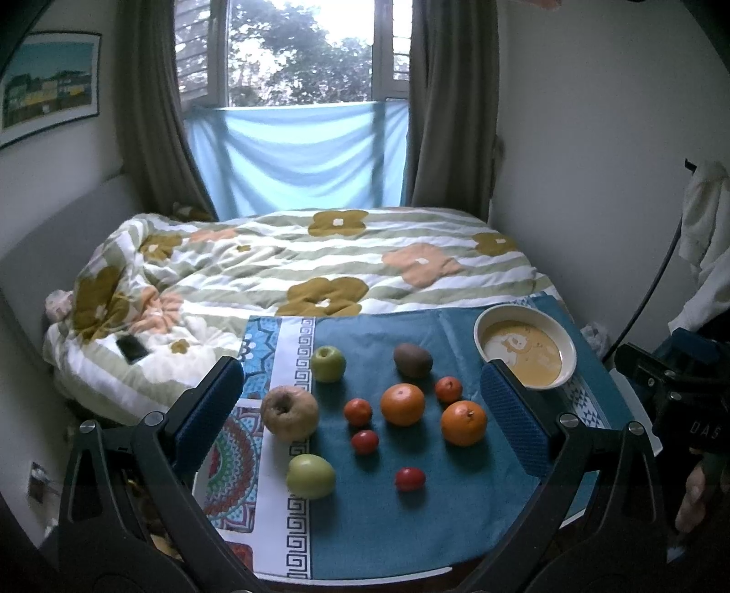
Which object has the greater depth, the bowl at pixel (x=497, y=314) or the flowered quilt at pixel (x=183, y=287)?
the flowered quilt

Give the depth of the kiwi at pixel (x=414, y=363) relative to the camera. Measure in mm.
385 mm

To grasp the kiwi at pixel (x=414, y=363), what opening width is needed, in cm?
6.0 cm

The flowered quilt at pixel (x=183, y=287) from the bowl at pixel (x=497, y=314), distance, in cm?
100.3 cm

